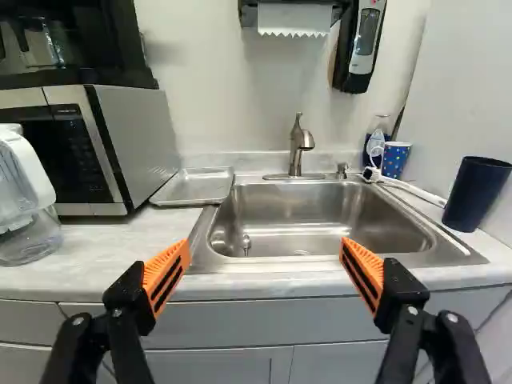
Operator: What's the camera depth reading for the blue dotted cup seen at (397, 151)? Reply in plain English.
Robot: I'd say 68.5 cm.
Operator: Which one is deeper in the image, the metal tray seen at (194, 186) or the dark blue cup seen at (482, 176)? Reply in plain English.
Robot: The metal tray is deeper.
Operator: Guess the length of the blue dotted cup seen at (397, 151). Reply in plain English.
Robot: It comes to about 13.2 cm.
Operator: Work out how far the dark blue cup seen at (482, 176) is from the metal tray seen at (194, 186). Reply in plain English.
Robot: Close to 79.7 cm.
